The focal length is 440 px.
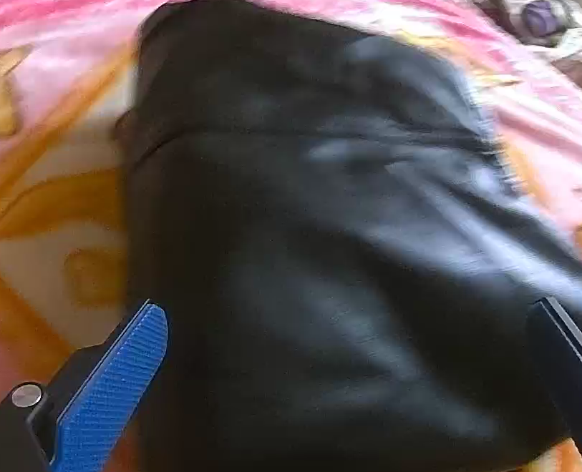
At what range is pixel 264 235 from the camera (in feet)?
0.52

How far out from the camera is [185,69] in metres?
0.22

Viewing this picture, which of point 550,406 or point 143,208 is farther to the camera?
point 143,208

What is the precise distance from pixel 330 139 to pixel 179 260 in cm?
9.2

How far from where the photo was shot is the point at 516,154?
38.1cm

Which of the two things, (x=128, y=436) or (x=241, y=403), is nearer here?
(x=241, y=403)

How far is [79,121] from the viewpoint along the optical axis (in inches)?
12.15

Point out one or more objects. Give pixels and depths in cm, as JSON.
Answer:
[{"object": "black leather garment", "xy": [331, 257], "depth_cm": 15.4}]

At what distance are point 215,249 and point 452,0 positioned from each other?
81.2 centimetres

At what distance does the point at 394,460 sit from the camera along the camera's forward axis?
119 millimetres

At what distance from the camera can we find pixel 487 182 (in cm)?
20.5

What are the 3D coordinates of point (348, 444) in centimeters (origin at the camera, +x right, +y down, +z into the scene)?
(1.5, 6.2, 11.9)

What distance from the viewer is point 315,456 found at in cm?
11.6

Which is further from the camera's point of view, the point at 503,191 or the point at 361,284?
the point at 503,191

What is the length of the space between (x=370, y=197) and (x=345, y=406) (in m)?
0.09

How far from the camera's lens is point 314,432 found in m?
0.12

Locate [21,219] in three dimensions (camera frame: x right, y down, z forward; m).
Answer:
(-0.168, -0.005, 0.238)

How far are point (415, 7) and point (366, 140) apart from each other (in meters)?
0.60
